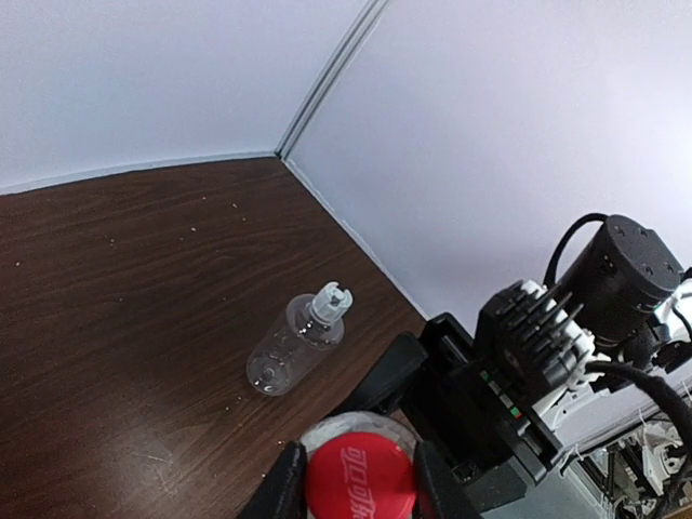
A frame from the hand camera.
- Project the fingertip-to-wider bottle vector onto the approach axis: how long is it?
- About 244 mm along the axis.
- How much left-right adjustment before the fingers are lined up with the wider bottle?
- Close to 78 mm to the left.
